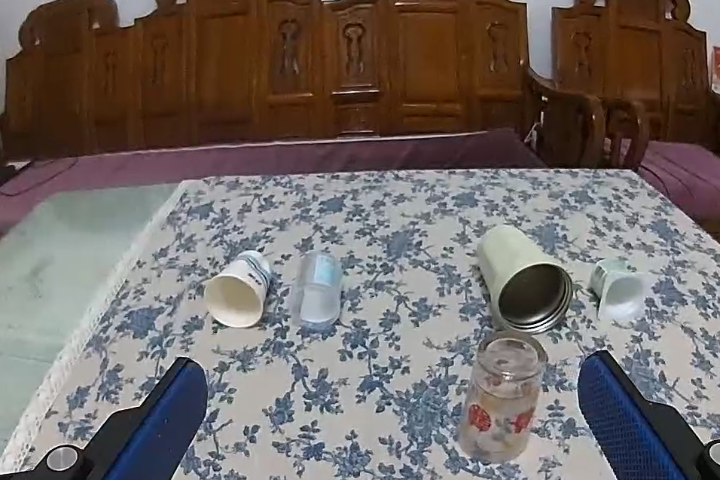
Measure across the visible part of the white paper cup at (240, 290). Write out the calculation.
Real span ~ 6.8 cm
Edges: (223, 270), (262, 316)
Span in pixels = sqrt((262 - 223)**2 + (316 - 270)**2) = 60 px
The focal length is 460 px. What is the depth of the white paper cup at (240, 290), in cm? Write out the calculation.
Distance = focal length * real span / span in pixels = 460 * 6.8 / 60 = 52.1 cm
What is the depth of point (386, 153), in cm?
134.8
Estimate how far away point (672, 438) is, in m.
0.072
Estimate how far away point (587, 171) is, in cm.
94.3
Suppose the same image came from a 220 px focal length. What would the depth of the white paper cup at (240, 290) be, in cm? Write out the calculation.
Distance = focal length * real span / span in pixels = 220 * 6.8 / 60 = 24.9 cm
